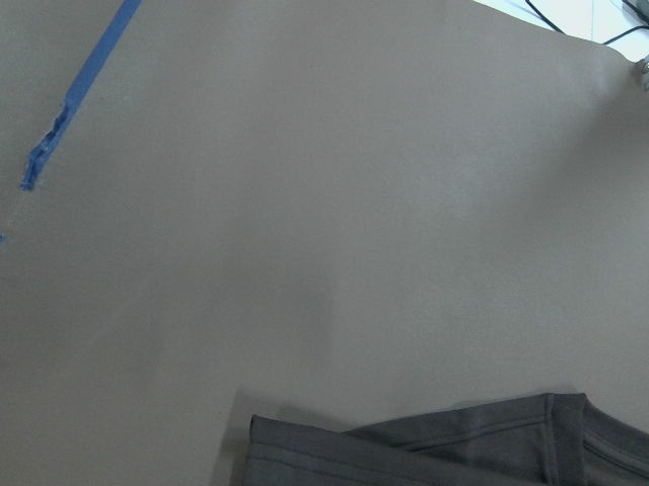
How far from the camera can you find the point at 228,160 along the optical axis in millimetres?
277

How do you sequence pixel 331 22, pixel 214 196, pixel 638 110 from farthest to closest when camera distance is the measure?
1. pixel 638 110
2. pixel 331 22
3. pixel 214 196

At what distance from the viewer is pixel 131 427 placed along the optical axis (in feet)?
0.718

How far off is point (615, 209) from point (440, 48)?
0.549 feet

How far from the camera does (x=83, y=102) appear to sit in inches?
10.65

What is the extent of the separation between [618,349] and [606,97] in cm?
19.7

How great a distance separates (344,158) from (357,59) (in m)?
0.080

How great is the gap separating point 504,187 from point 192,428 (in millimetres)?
238

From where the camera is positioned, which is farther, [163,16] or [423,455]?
[163,16]

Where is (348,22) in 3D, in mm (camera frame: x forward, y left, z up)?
(334, -17, 158)

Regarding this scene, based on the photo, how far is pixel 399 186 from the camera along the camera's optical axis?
0.969 feet

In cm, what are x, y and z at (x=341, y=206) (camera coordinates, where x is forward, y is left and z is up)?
(28.2, -1.0, 2.4)

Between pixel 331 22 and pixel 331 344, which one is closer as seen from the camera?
pixel 331 344

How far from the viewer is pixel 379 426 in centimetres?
24.3

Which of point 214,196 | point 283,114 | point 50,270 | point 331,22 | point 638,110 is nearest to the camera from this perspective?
point 50,270

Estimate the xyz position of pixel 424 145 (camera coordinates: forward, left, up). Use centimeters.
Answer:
(31.1, -6.5, 6.6)

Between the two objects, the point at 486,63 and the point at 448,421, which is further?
the point at 486,63

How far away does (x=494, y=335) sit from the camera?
0.274m

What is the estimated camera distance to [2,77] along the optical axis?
0.265 meters

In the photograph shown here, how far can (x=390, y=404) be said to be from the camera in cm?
24.8

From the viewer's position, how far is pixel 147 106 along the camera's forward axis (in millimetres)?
278

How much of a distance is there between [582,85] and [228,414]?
1.134ft

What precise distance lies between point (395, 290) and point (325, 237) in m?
0.051
